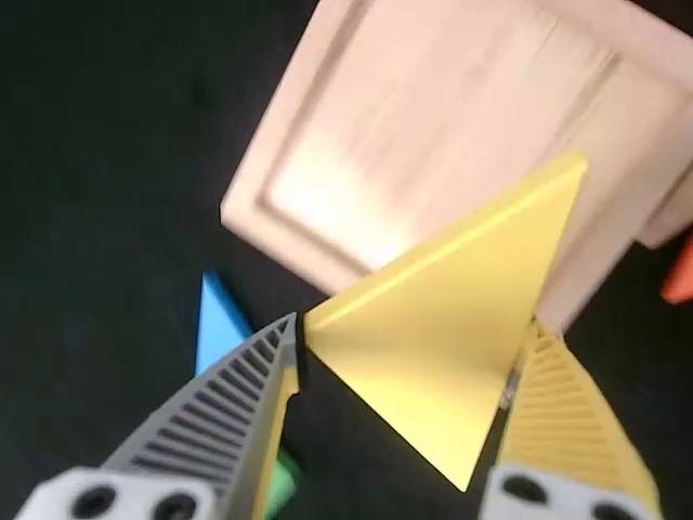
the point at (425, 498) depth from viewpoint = 0.196 m
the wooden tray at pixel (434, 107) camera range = 0.162 m
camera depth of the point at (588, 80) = 0.149 m
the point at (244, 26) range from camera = 0.174 m
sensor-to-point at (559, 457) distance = 0.082 m
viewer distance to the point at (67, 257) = 0.215 m
